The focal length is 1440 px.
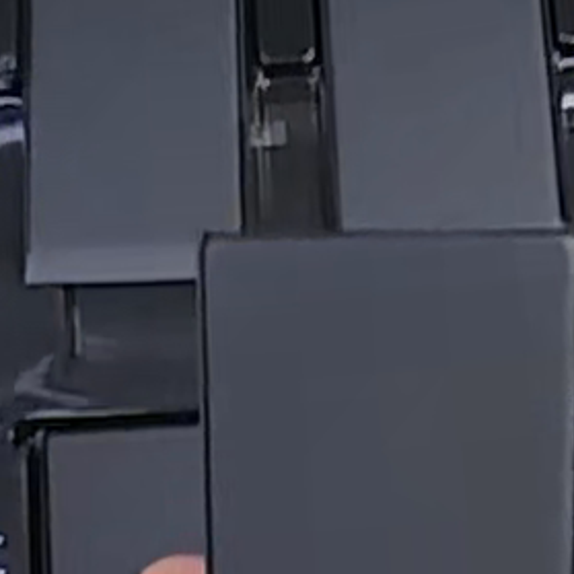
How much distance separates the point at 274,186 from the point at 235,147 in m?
0.011

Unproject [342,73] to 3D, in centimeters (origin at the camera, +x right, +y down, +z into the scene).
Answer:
(1.1, -4.3, 29.2)

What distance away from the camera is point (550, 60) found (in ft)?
0.958

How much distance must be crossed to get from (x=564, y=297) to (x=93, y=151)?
14.2 centimetres

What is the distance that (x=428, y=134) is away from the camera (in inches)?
11.37

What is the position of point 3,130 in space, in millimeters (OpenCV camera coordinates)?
(-57, -31, 285)

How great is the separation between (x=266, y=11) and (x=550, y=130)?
0.061m

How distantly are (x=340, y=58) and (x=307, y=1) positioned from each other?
0.014m

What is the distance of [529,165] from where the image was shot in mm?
286

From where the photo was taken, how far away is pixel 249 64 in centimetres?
29.1

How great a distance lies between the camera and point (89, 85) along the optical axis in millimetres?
289

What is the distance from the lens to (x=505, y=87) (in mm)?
291

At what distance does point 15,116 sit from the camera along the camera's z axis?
28.7 cm

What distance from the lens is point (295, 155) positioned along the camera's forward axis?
289mm

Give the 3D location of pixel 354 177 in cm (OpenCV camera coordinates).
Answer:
(1.3, -2.1, 28.6)

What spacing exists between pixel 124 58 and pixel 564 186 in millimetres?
91

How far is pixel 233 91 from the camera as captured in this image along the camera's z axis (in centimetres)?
29.0

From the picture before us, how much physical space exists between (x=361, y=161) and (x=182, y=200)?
0.036 metres
